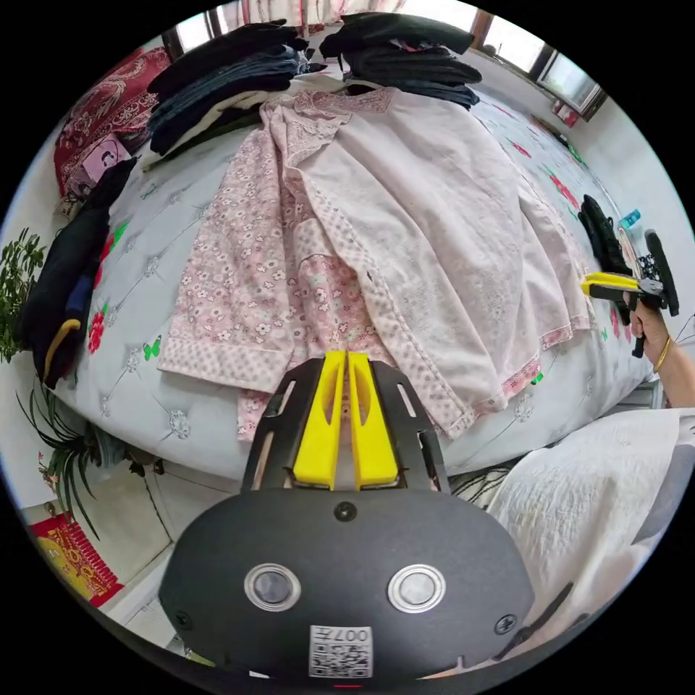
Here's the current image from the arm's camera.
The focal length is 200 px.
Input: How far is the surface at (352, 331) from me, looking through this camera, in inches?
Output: About 6.5 inches.
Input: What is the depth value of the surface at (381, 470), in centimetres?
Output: About 6.3 centimetres.
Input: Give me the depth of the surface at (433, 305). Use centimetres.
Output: About 17.2 centimetres.
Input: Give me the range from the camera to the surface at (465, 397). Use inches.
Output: About 6.3 inches.
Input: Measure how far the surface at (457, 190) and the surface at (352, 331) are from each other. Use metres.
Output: About 0.241 metres.
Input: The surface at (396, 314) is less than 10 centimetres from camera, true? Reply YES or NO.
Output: NO.
